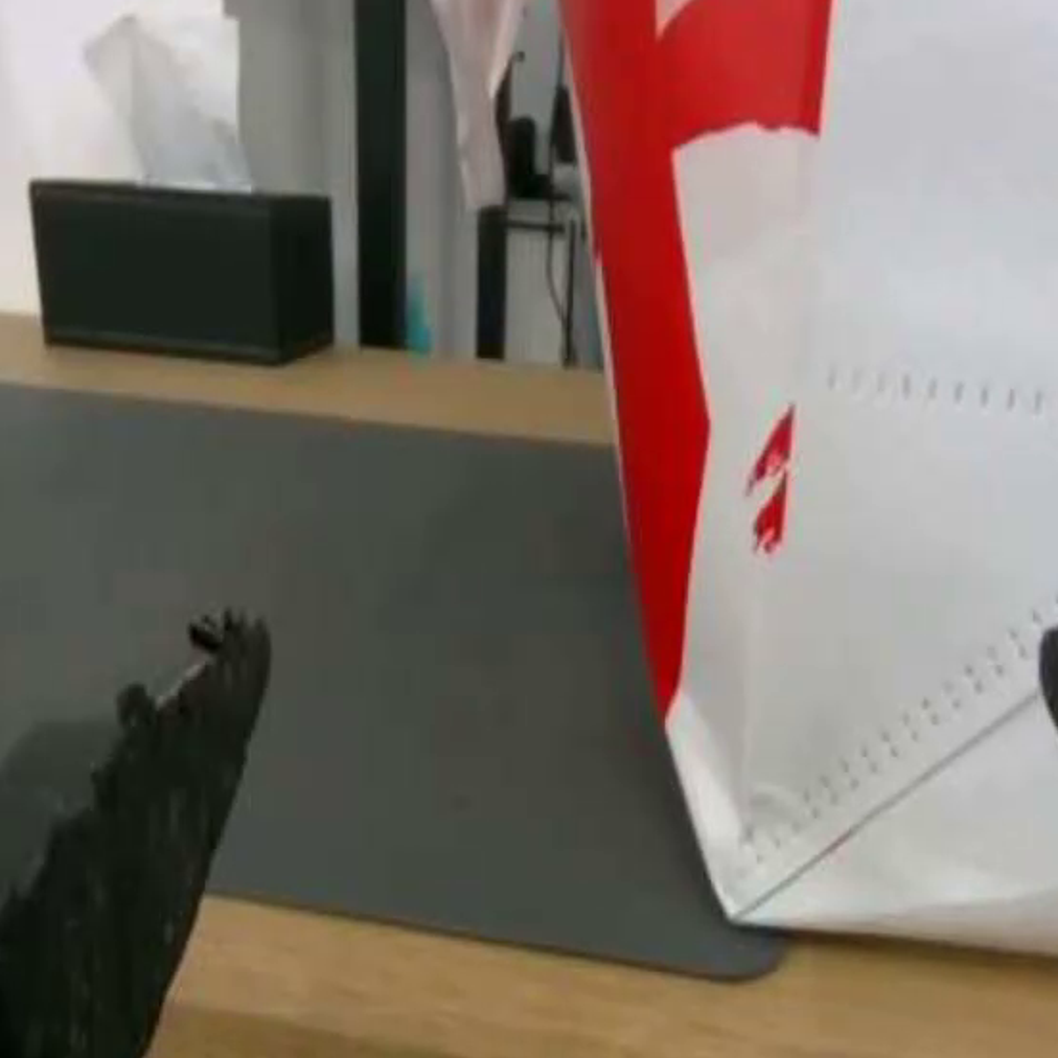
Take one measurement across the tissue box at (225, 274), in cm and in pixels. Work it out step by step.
Physical size ≈ 23.3 cm
Opposite edges: (37, 262), (332, 282)
Apparent size = √((332 - 37)² + (282 - 262)²) = 296 px
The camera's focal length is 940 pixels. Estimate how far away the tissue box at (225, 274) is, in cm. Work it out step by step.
Distance = focal length × physical size / apparent size = 940 × 23.3 / 296 = 74.0 cm
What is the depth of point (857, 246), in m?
0.184
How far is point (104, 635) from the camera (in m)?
0.358
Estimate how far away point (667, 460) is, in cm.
22.3
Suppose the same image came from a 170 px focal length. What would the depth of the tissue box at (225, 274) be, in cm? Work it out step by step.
Distance = focal length × physical size / apparent size = 170 × 23.3 / 296 = 13.4 cm
